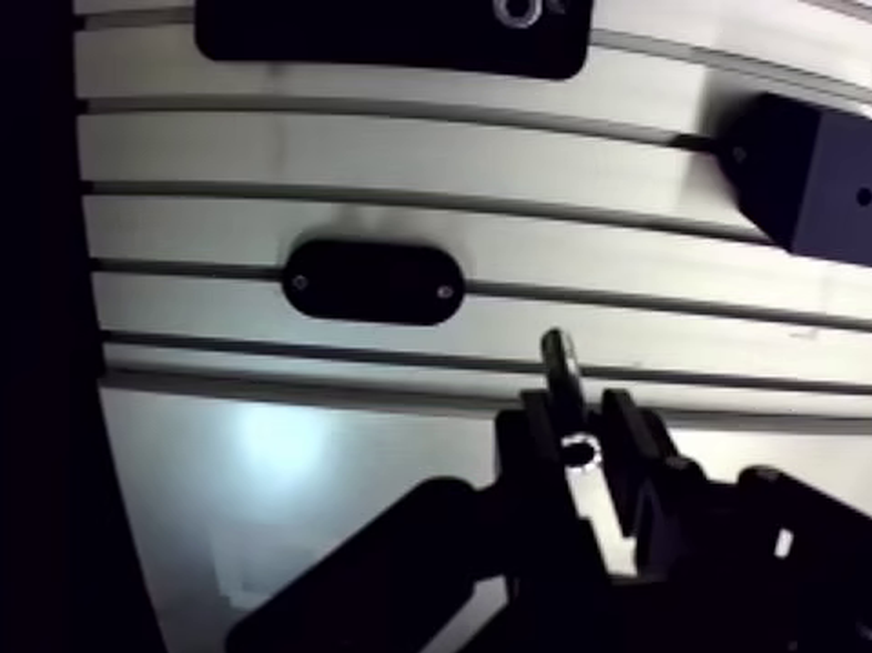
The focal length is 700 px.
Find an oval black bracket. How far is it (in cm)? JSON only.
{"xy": [374, 282], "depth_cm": 38.5}
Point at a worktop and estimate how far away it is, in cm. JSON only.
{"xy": [410, 171], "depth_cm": 37.2}
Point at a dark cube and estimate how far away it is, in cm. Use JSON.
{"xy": [831, 171], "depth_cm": 29.8}
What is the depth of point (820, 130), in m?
0.288
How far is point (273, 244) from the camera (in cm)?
39.1
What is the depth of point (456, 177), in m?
0.373
